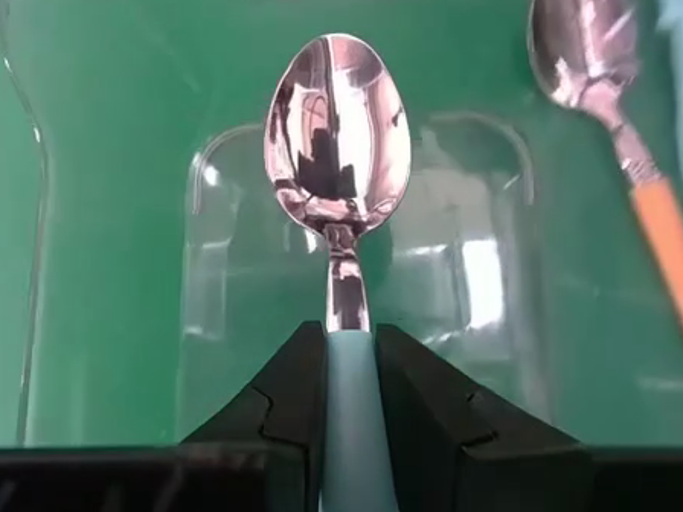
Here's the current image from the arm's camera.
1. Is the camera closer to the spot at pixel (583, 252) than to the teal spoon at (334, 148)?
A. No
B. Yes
A. No
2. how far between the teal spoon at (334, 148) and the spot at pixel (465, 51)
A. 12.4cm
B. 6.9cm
A. 12.4cm
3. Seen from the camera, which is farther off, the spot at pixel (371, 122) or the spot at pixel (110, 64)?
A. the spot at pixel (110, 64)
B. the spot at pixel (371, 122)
A. the spot at pixel (110, 64)
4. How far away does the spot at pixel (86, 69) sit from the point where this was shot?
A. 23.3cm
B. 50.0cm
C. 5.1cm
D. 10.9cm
A. 23.3cm
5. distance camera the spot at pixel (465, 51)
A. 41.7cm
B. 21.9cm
B. 21.9cm
